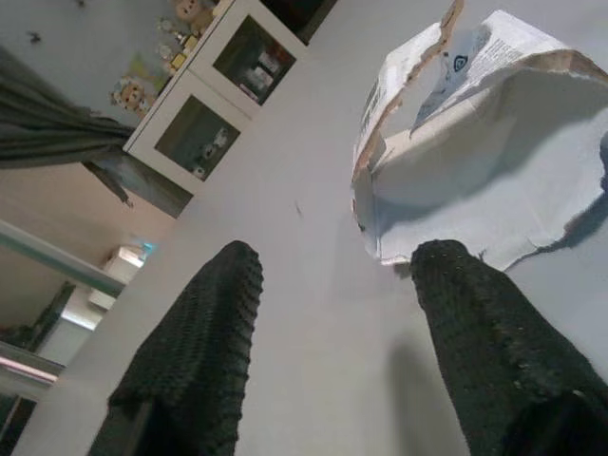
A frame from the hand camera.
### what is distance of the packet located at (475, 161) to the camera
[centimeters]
17.3

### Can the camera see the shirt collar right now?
No.

